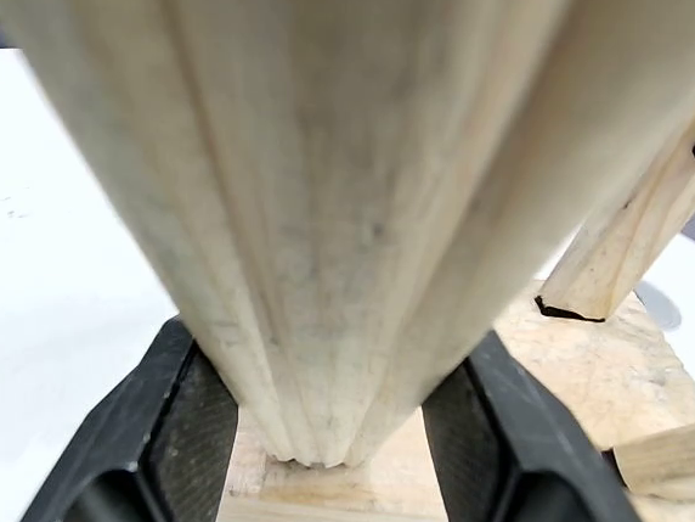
does pixel column 355, row 392 sit further than 100 millimeters away from the lens
A. No
B. Yes
A. No
Please identify which of pixel column 481, row 43 and pixel column 371, row 508 is nearest the camera.
A. pixel column 481, row 43
B. pixel column 371, row 508
A. pixel column 481, row 43
which of pixel column 660, row 247 and pixel column 179, row 387 does the camera see from farther away
A. pixel column 179, row 387
B. pixel column 660, row 247
B. pixel column 660, row 247
What's the camera's distance to pixel column 74, row 208?
A. 265 millimeters
B. 527 millimeters
A. 265 millimeters
Please tell me the depth of pixel column 108, row 41 as seen from the camera.
A. 31 millimeters
B. 8 millimeters
C. 16 millimeters
D. 4 millimeters
A. 31 millimeters
Pixel column 371, row 508 from pixel column 108, row 41, distance?
A. 131 millimeters
B. 218 millimeters
A. 131 millimeters
